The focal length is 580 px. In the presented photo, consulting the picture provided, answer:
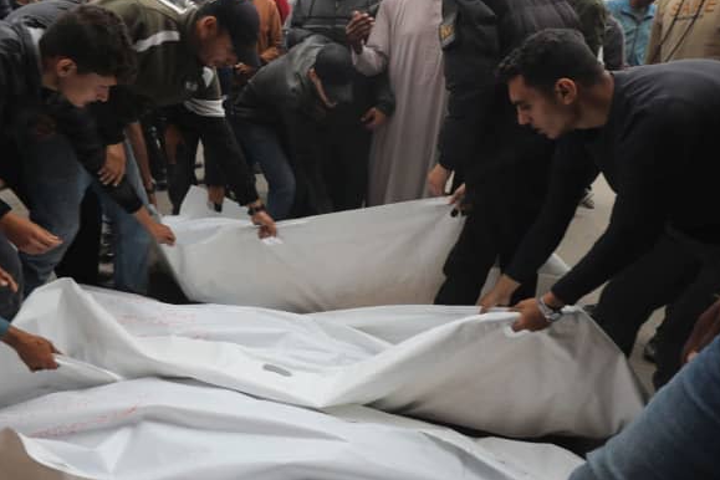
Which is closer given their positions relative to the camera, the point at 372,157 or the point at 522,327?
the point at 522,327

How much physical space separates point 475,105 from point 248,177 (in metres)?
0.88

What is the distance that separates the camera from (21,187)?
6.03 ft

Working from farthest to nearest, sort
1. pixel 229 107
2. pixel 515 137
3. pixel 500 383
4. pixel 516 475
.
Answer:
pixel 229 107
pixel 515 137
pixel 500 383
pixel 516 475

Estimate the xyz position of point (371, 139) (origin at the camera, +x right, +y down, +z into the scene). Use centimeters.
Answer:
(5, -46, 267)

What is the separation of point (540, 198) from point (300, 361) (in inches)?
38.9

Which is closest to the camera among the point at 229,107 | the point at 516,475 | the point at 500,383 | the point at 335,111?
the point at 516,475

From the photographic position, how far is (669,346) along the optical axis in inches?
66.0

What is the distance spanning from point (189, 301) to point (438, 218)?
103cm

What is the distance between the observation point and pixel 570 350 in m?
1.57

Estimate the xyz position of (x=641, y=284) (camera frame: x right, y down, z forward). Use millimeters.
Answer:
(870, 139, 1860)

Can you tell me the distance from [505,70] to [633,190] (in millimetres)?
418

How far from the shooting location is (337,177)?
2.71 metres

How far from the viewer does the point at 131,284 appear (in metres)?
2.21

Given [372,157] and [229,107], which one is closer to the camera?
[372,157]

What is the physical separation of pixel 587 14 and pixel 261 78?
129 cm

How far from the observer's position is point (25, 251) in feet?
5.33

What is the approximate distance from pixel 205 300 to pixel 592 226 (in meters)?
2.39

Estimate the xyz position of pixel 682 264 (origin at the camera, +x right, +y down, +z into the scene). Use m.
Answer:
(0.94, 0.07, 1.77)

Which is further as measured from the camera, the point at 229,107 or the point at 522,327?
the point at 229,107

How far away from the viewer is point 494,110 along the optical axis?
195 centimetres

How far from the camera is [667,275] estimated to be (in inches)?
71.2

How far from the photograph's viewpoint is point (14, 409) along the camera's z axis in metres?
1.26
